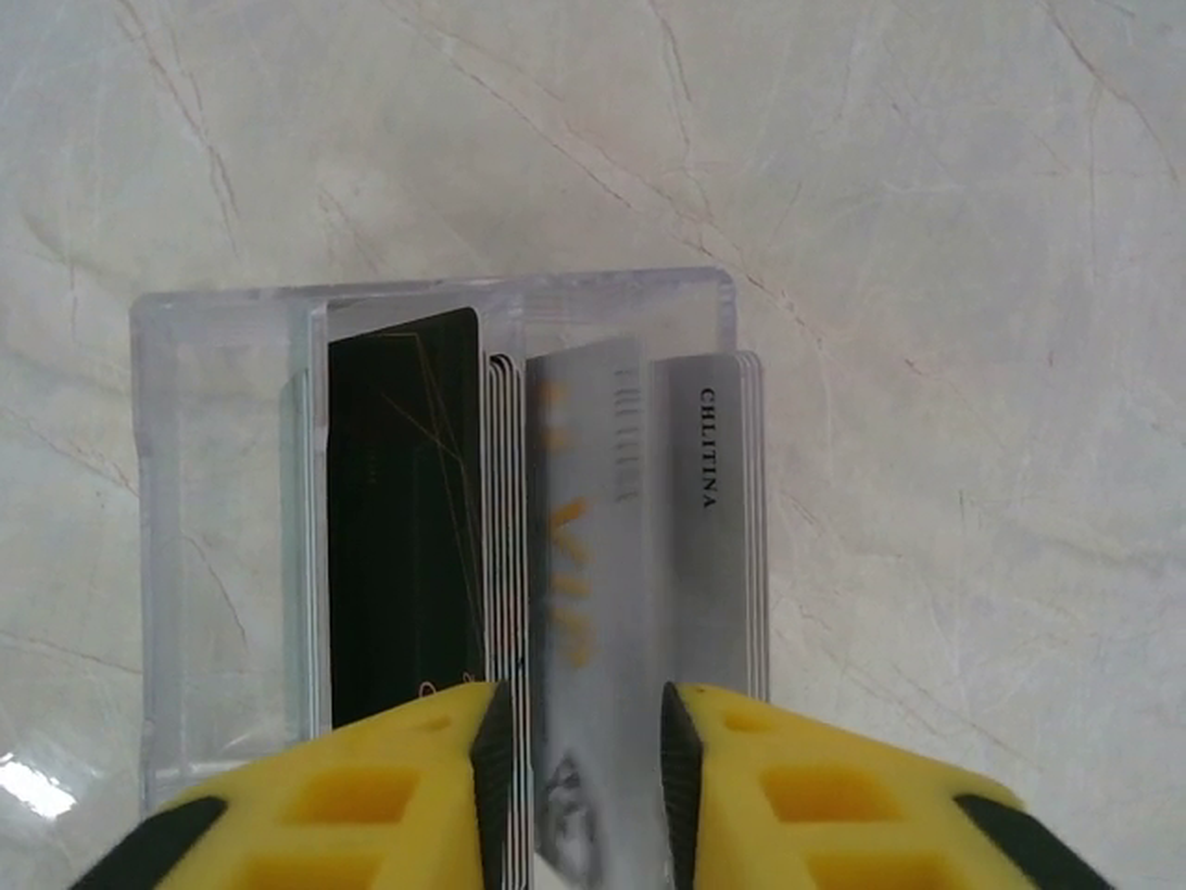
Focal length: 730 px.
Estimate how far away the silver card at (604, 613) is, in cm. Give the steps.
Actual size ≈ 1.9 cm
Edge pixels: (530, 616), (652, 612)
Size in the image = √((652 − 530)² + (616 − 612)²) = 122 px
Distance = focal length × actual size ÷ size in the image = 730 × 1.9 ÷ 122 = 11.4 cm
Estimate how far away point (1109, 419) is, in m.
0.18
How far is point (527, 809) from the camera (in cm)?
11.2
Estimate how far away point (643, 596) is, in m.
0.11
